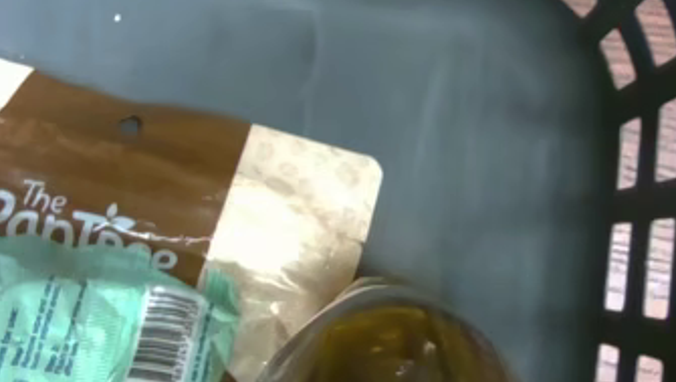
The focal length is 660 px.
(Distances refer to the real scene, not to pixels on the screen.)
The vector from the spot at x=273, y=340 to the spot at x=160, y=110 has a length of 8.0 cm.
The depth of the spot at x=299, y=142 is 21.6 cm.
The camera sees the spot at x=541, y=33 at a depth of 20.9 cm.
